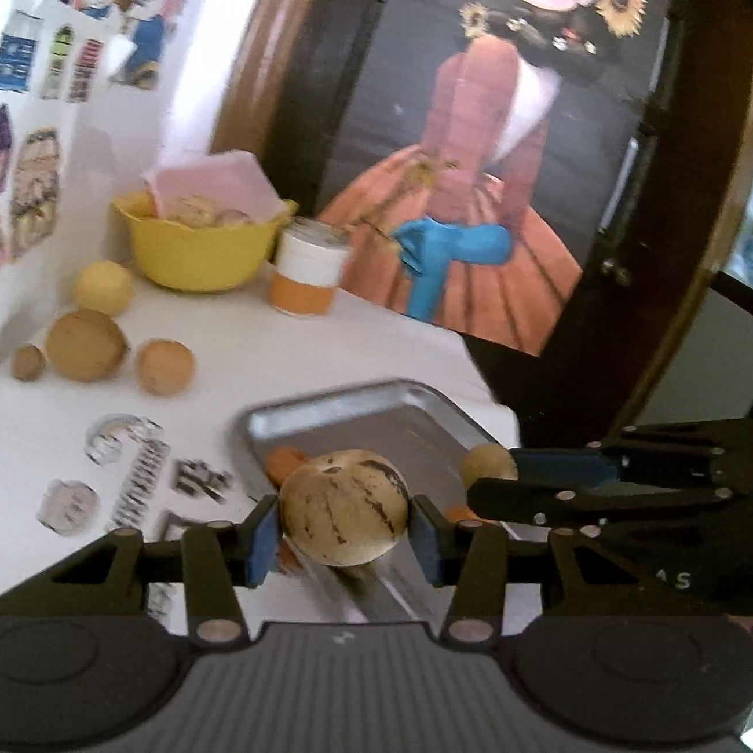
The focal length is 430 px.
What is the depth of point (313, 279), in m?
0.475
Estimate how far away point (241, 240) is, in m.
0.419
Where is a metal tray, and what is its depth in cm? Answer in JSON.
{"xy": [400, 419], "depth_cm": 37.5}
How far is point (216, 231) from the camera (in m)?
0.390
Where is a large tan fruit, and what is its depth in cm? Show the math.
Location: (342, 503)
Edge pixels: (344, 451), (344, 566)
Size in the image = 566 − 451 = 115 px
Real size ≈ 4.2 cm
Depth = focal length × real size / size in the image = 430 × 4.2 / 115 = 15.7 cm
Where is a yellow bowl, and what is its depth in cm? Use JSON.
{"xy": [178, 257], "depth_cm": 41.0}
